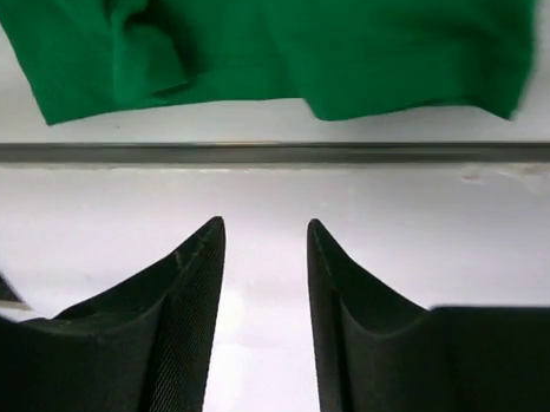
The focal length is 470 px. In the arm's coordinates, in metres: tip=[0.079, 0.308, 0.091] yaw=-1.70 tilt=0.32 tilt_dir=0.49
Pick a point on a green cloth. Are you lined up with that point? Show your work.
Green cloth: pixel (360, 2)
Where the gripper would land: (302, 118)
Error right in the picture ≈ 0.021 m
Error up in the picture ≈ 0.054 m
Picture right, in the arm's axes = (cos(yaw), sin(yaw)) = (cos(-1.70), sin(-1.70)) = (-0.129, -0.992)
Picture up, in the arm's axes = (-sin(yaw), cos(yaw)) = (0.992, -0.129)
Move = error right × picture right + error up × picture up = 0.021 × (-0.129, -0.992) + 0.054 × (0.992, -0.129) = (0.051, -0.028) m
Goal = tip + move = (0.079, 0.308) + (0.051, -0.028) = (0.130, 0.280) m
Length of the move = √(0.051² + (-0.028)²) = 0.058 m
Lined up (within 0.02 m)? 0.058 ≥ 0.02, so no
